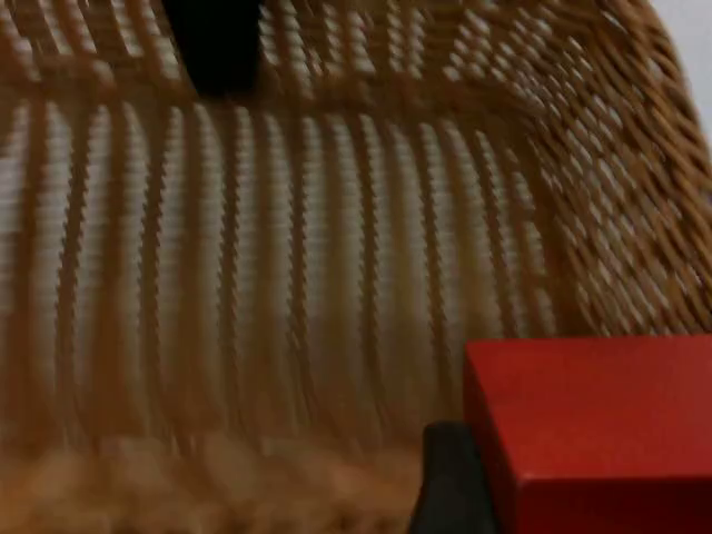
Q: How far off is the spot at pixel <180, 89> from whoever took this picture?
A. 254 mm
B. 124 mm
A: A.
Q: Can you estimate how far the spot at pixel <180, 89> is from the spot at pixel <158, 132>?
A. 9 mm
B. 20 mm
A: B.
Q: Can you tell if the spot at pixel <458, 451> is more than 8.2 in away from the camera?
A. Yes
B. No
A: B.
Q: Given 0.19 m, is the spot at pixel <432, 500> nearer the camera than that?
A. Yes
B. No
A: A.
